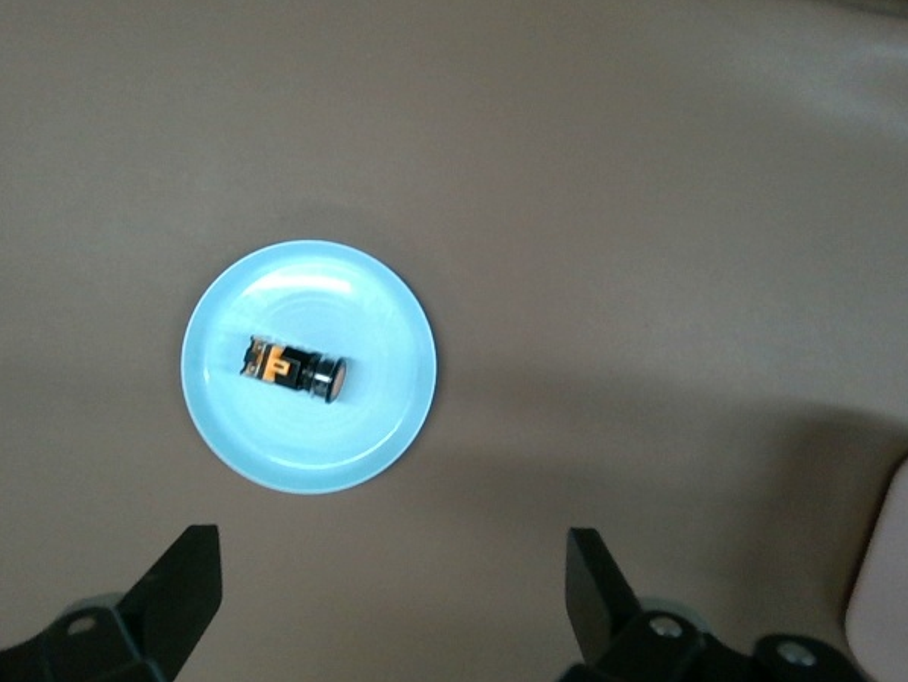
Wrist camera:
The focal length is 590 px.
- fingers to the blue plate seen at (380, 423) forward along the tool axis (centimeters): 28.0
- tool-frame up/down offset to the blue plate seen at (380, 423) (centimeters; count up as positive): -2.7
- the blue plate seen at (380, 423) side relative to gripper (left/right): left
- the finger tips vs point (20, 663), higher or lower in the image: higher
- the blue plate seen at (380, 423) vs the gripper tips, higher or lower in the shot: higher
